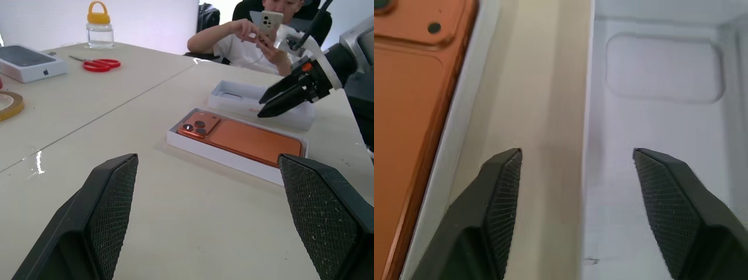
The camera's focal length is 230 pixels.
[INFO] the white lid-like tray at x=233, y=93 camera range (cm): 50.3
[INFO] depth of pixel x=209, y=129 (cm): 32.0
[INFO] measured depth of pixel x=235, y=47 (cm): 114.9
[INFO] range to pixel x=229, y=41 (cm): 115.1
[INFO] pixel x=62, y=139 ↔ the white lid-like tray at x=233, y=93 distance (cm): 34.5
